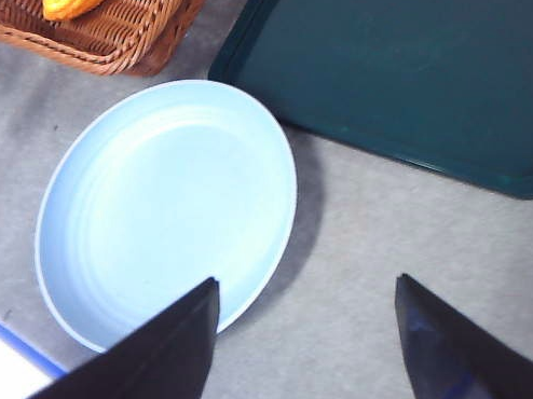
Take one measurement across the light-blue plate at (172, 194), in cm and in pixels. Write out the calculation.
Real size ≈ 19.3 cm
Opposite edges: (35, 234), (296, 189)
Size in pixels = sqrt((296 - 35)^2 + (234 - 189)^2) = 265 px
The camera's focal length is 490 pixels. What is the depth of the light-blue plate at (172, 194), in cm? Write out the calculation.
Depth = focal length * real size / size in pixels = 490 * 19.3 / 265 = 35.7 cm
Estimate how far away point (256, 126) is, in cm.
35.5
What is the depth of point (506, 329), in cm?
26.8
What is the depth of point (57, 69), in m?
0.45
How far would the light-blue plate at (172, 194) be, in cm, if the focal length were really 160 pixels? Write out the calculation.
Depth = focal length * real size / size in pixels = 160 * 19.3 / 265 = 11.7 cm
